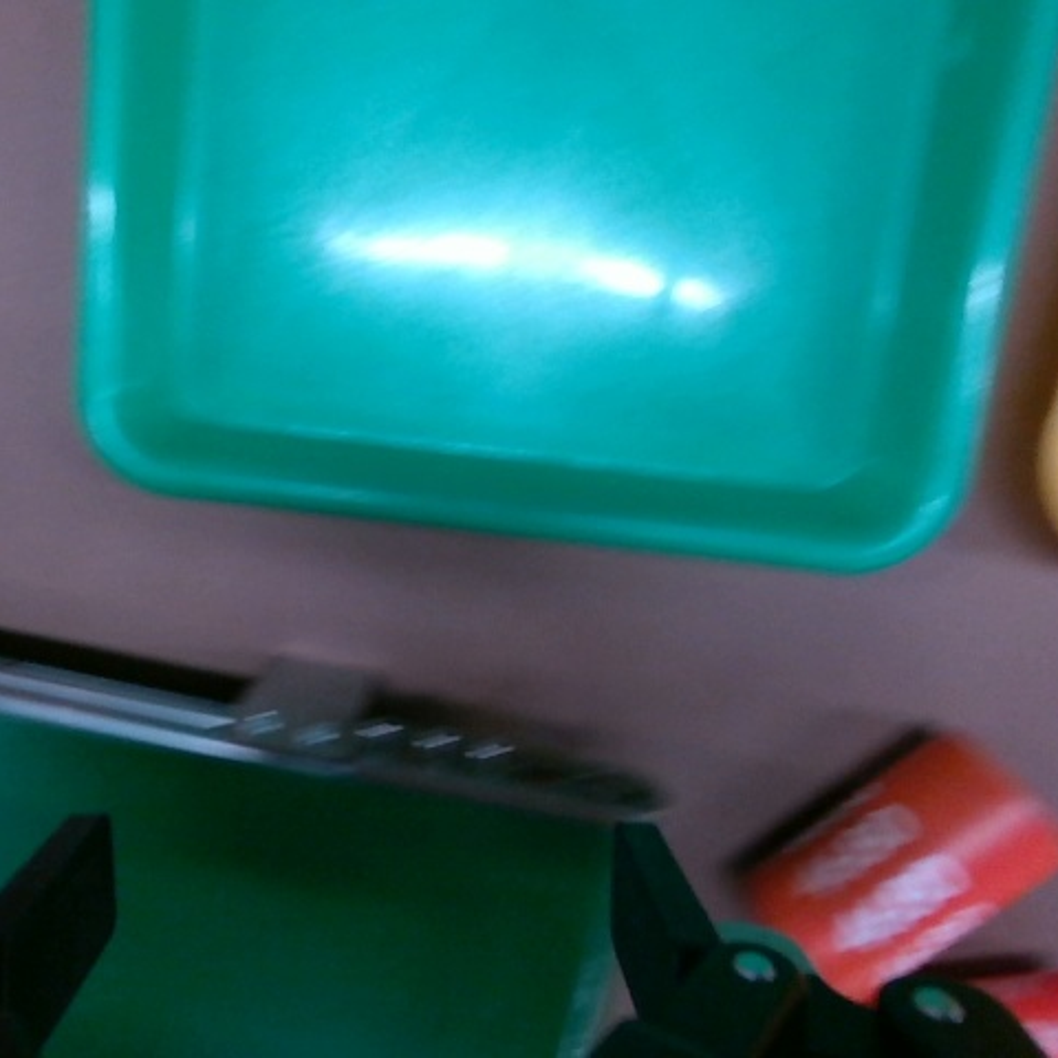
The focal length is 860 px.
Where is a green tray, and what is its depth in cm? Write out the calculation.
Position in the image: (576, 270)
Opposite edges: (84, 285), (1010, 285)
Size in pixels = 1010 - 84 = 926 px
True size ≈ 25.3 cm
Distance = focal length * true size / size in pixels = 860 * 25.3 / 926 = 23.5 cm
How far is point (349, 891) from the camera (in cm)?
22.0
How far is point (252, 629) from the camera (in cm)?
28.4
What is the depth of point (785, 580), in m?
0.266
